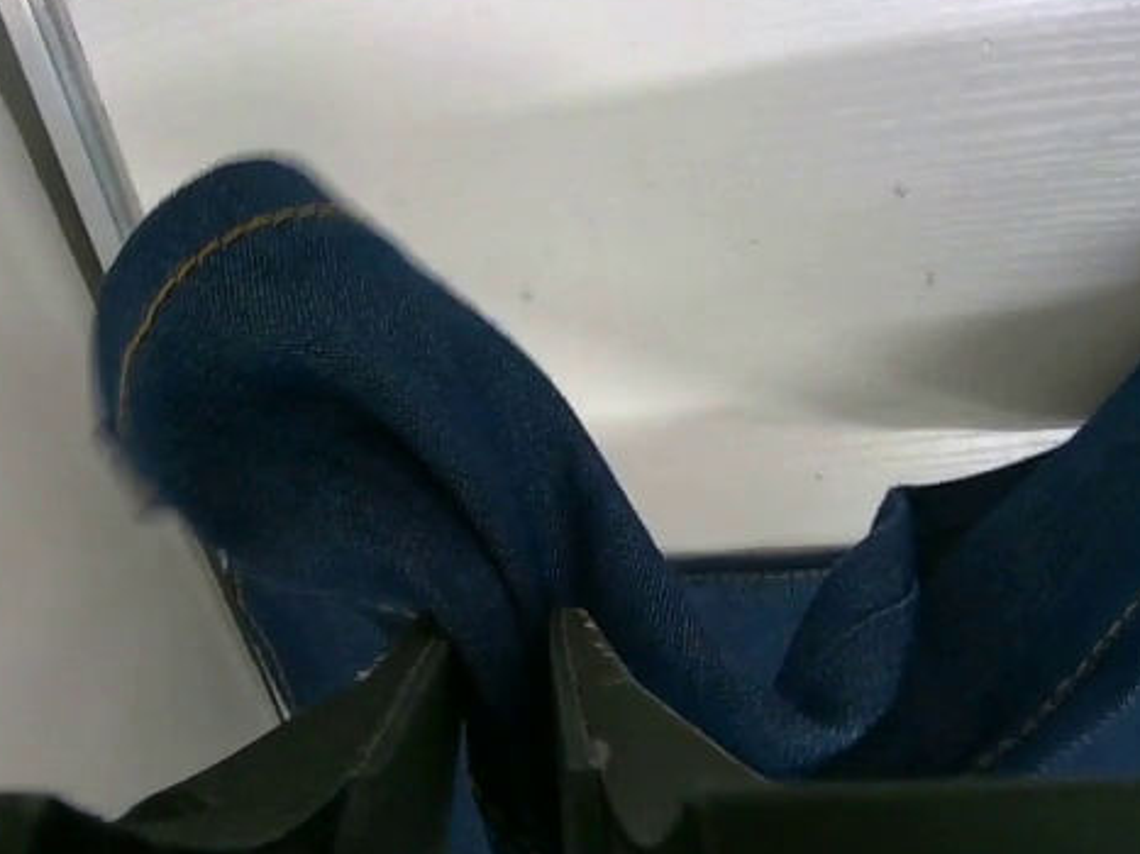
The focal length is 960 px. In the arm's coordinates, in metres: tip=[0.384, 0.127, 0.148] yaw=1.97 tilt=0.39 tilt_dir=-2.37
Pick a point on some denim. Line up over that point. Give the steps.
Denim: pixel (379, 462)
Spot straight below the gripper: (500, 629)
Error right in the picture ≈ -0.017 m
Error up in the picture ≈ 0.030 m
Picture right, in the arm's axes = (cos(yaw), sin(yaw)) = (cos(1.97), sin(1.97)) = (-0.389, 0.921)
Picture up, in the arm's axes = (-sin(yaw), cos(yaw)) = (-0.921, -0.389)
Move = error right · picture right + error up · picture up = -0.017 · (-0.389, 0.921) + 0.030 · (-0.921, -0.389) = (-0.021, -0.027) m
Goal = tip + move = (0.384, 0.127) + (-0.021, -0.027) = (0.363, 0.100) m
Length of the move = √((-0.021)² + (-0.027)²) = 0.034 m
Lined up already (within 0.02 m)? 0.034 ≥ 0.02, so no
